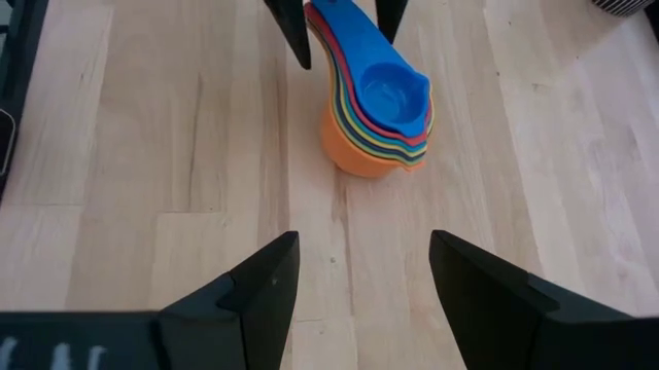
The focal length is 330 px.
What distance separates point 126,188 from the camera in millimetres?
230

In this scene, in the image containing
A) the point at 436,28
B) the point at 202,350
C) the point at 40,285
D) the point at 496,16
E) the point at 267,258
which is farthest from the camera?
the point at 496,16

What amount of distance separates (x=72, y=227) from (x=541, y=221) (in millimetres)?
388

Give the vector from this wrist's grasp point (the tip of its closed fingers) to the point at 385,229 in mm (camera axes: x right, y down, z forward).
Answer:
(35, 17, 164)

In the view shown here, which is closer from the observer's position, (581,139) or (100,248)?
(100,248)

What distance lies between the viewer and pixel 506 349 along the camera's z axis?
2.63 inches

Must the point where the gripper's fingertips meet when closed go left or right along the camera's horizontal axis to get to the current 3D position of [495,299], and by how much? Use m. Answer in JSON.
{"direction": "right", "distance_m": 0.024}

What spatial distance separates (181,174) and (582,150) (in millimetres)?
409

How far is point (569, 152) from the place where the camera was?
35.9cm

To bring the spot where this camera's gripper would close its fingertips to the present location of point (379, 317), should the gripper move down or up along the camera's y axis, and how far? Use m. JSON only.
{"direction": "down", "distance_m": 0.080}

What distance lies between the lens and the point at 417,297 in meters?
0.264

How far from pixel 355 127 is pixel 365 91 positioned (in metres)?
0.027

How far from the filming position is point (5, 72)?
231 mm

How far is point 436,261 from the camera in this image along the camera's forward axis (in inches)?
3.95

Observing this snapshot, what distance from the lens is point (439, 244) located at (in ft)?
0.323

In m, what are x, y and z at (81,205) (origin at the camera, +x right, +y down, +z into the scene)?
(-0.166, 0.012, 0.220)

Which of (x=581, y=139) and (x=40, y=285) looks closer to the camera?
(x=40, y=285)

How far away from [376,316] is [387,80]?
0.571ft

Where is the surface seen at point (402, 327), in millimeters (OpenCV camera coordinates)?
(55, 108, 253)

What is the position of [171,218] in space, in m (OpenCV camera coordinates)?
(-0.112, 0.022, 0.233)

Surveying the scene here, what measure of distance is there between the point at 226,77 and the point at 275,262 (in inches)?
9.29

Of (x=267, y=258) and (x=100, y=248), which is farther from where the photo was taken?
(x=100, y=248)

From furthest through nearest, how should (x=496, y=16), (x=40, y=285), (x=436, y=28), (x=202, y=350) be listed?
(x=496, y=16), (x=436, y=28), (x=40, y=285), (x=202, y=350)

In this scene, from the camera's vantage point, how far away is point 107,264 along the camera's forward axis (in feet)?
0.703

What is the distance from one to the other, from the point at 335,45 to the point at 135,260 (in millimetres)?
199

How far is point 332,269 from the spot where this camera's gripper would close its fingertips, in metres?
0.150

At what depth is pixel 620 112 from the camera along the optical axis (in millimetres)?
403
